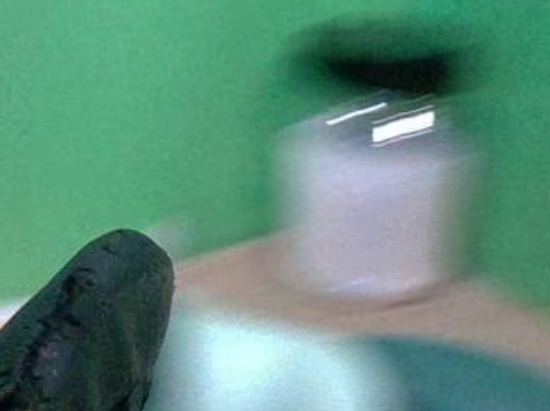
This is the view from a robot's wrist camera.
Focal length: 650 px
Say the depth of the spot at (140, 378).
A: 84 millimeters B: 47 millimeters
A: 84 millimeters
Estimate the distance between the camera and the spot at (36, 354).
A: 67 millimeters B: 102 millimeters
A: 67 millimeters
How far from the camera would you say the spot at (338, 158) is?
A: 700 millimeters B: 1380 millimeters C: 355 millimeters D: 180 millimeters
C: 355 millimeters
does the spot at (343, 121) exceed 690 millimeters in distance from the camera
A: Yes B: No
B: No
